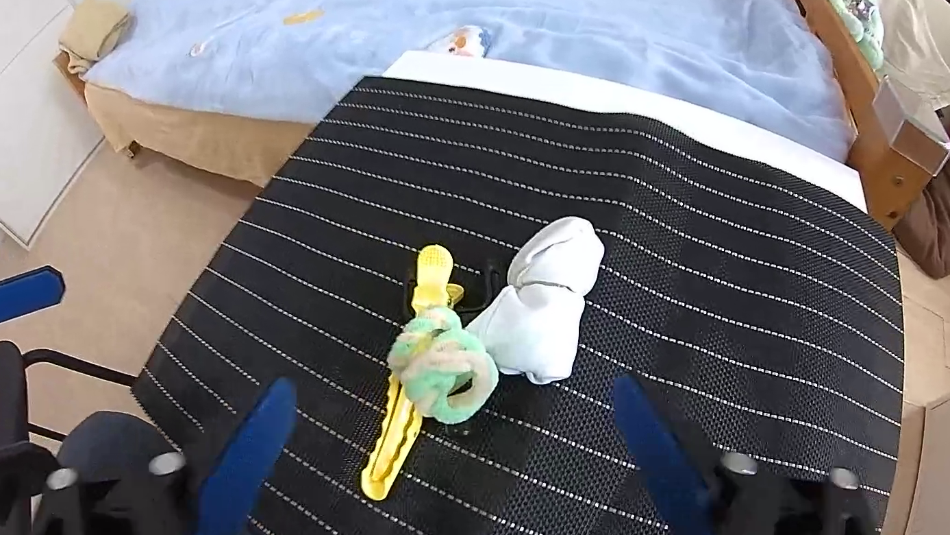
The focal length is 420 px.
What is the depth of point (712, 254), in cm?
18.9
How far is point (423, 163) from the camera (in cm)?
25.5
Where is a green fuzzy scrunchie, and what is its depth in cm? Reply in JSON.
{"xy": [444, 374], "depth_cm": 13.7}
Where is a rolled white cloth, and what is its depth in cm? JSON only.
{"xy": [553, 299], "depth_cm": 15.6}
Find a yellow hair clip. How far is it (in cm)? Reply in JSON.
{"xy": [399, 440], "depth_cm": 16.0}
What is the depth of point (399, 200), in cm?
24.3
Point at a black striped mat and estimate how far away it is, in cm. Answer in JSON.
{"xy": [690, 340], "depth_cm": 17.0}
